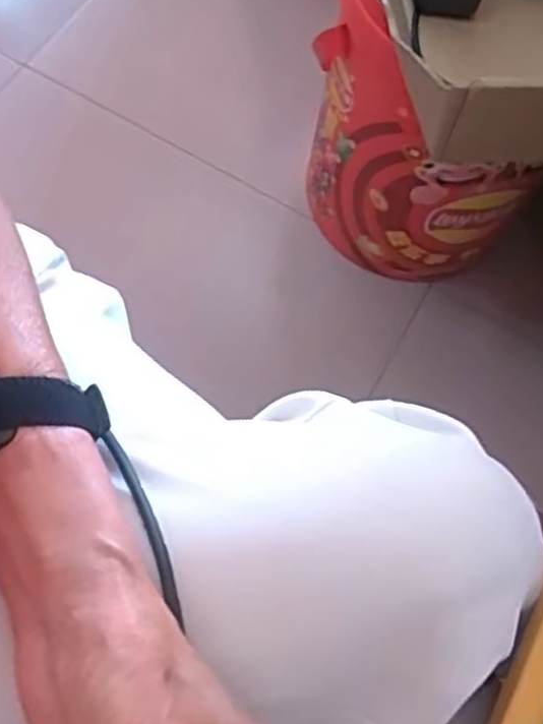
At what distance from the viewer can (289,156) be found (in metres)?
1.287

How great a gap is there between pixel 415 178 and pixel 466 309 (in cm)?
24.3

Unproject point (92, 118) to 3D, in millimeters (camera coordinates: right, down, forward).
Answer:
(-238, -324, 975)

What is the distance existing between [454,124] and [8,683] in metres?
0.417

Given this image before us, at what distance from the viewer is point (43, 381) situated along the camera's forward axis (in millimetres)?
286

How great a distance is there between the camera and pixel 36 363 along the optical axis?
0.288 metres

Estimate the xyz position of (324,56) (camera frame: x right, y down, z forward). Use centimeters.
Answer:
(5.0, -28.7, 68.3)

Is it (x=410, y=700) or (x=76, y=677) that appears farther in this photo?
(x=410, y=700)

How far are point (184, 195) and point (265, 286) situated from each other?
0.553 feet

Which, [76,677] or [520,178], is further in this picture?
[520,178]

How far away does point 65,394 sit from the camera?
11.49 inches

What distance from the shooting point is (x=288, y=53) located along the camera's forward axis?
3.975 ft

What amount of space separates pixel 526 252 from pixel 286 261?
32.0cm

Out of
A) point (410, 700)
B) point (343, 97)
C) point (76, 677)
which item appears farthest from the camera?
point (343, 97)

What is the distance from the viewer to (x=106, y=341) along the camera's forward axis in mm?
407

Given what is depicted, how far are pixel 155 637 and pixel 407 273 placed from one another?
677 millimetres

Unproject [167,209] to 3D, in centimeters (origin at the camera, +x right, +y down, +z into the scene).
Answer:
(-14.6, -21.5, 104.4)

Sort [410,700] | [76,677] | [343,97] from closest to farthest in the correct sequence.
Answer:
[76,677], [410,700], [343,97]

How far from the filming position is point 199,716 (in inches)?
9.87

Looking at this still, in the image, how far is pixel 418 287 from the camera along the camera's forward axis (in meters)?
0.926

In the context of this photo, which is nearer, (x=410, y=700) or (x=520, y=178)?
(x=410, y=700)

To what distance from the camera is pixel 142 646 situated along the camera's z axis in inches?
9.69

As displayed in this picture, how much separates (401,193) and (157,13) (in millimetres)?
869
